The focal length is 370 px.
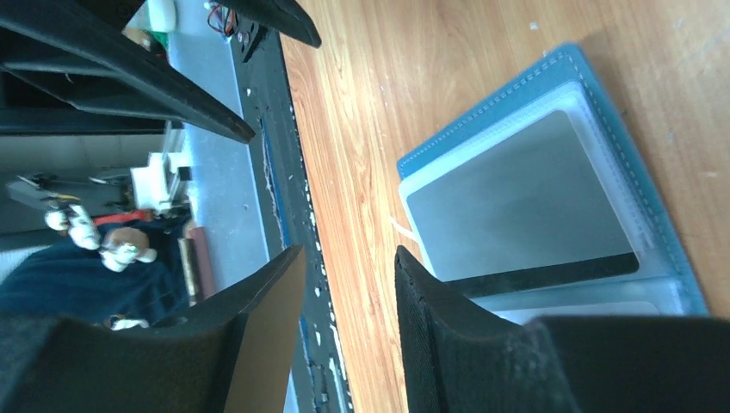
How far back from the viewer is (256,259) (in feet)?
1.453

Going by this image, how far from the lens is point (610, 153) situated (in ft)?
0.353

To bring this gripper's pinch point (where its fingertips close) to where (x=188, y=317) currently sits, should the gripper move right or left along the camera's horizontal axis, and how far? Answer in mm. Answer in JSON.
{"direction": "left", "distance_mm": 30}

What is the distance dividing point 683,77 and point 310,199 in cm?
24.9

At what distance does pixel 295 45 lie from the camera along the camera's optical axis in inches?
11.74

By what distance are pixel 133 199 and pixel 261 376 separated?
3.478 ft

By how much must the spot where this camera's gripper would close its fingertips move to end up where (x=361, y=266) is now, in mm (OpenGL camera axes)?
(6, -23, -104)

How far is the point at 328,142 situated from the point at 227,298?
0.196 metres

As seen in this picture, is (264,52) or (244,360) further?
(264,52)

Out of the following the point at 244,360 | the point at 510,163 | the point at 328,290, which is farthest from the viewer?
the point at 328,290

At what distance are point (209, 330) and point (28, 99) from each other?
4.777 meters

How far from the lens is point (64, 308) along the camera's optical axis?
0.933 meters

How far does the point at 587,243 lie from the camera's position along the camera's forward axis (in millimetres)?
116

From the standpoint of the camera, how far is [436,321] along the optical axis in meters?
0.072

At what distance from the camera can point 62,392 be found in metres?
0.034

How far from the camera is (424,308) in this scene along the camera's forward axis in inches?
3.25

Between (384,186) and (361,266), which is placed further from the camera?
(361,266)

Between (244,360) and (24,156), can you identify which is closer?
(244,360)

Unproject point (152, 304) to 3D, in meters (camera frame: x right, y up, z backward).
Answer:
(-0.560, -0.267, -0.985)

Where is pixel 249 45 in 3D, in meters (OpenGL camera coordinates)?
(-0.112, 0.158, -0.366)

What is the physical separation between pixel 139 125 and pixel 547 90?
14.042 feet

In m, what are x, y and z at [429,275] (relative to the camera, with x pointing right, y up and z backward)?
(0.020, -0.021, -0.108)

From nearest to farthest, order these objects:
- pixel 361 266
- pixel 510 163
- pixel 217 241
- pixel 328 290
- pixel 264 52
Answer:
pixel 510 163
pixel 361 266
pixel 328 290
pixel 264 52
pixel 217 241

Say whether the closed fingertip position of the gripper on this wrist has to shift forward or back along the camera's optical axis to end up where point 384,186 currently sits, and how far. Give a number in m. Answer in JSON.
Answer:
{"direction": "forward", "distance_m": 0.072}

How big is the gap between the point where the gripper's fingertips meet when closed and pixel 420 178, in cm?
5.2

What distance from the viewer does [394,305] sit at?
0.745ft

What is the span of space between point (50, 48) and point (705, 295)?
0.675 feet
